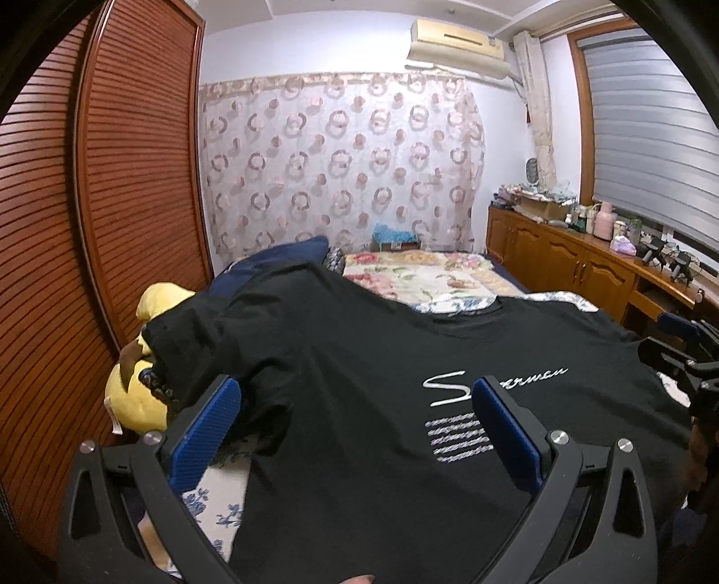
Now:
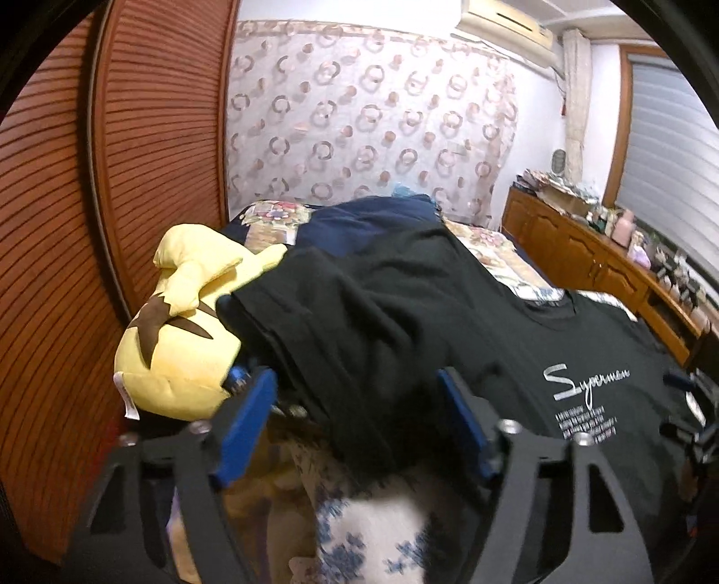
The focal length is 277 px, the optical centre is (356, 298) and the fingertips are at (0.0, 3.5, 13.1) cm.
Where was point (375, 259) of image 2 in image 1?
[235, 297]
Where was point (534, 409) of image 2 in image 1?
[388, 420]
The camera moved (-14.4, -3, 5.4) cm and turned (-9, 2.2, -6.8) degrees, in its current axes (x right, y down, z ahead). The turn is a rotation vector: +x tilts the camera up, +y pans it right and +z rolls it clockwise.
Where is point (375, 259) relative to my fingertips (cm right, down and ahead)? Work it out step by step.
Same point in image 1: (235, 297)
Lens distortion: too large to triangulate
Depth by eye ≈ 19.4 cm
Right of the camera = (x - centre x) * depth / focal length = (375 - 356) * 19.4 / 277 = 1.3 cm
Down from the camera = (y - centre y) * depth / focal length = (259 - 298) * 19.4 / 277 = -2.7 cm
Offset = (right, down, depth) - fingertips = (1.3, -2.7, 19.4) - (0.0, 3.5, 13.1) = (1.3, -6.2, 6.3) cm
Is that point where the fingertips would close? no
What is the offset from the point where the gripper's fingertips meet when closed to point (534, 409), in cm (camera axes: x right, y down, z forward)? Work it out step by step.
Same point in image 1: (388, 420)
Lens distortion: too large to triangulate
Depth by eye ≈ 18.4 cm
Right of the camera ≈ 15.1 cm
Down from the camera ≈ 9.4 cm
Offset = (right, down, depth) - fingertips = (15.1, 9.4, 18.4) - (0.0, 3.5, 13.1) = (15.1, 5.9, 5.3) cm
Is that point where the fingertips would close? no
